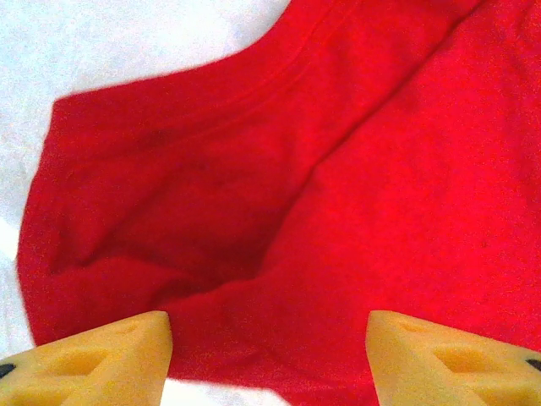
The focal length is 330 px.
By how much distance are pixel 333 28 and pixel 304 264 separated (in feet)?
0.300

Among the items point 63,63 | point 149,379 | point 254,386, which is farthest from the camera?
point 254,386

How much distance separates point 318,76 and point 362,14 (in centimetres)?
2.9

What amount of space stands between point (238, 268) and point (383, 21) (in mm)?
113

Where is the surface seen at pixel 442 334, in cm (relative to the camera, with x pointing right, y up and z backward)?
(4.0, -2.9, -7.4)

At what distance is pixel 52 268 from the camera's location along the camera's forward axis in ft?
0.372

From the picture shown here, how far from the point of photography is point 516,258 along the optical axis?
0.525 feet

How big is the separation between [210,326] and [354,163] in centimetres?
8.3

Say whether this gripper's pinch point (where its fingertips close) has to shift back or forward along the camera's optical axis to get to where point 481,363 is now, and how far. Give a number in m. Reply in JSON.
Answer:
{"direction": "back", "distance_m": 0.025}

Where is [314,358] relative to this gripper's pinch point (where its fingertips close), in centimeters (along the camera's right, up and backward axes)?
(1.8, -2.5, -3.6)

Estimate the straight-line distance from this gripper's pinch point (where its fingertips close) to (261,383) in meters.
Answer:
0.052

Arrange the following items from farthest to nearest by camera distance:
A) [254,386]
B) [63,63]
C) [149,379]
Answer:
[254,386] > [63,63] > [149,379]

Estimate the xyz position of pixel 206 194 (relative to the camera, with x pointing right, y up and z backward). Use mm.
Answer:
(-22, 3, -127)

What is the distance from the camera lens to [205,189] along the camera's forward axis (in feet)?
0.415

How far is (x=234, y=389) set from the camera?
144 millimetres

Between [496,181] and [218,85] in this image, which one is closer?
[218,85]

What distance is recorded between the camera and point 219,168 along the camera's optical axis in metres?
0.126

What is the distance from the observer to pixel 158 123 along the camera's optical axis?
0.118 m

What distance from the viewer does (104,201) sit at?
119mm

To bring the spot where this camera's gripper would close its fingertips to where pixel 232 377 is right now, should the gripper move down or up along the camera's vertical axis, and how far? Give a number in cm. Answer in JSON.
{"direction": "down", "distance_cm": 3.1}

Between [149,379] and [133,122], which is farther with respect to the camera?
[133,122]

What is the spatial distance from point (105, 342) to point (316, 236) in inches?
3.26

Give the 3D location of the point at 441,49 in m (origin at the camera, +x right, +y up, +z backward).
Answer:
(0.073, 0.064, -0.136)

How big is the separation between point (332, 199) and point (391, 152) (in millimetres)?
33

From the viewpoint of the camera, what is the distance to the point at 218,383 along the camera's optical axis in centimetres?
12.7

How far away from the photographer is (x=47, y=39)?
11.1 centimetres

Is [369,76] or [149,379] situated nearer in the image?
[149,379]
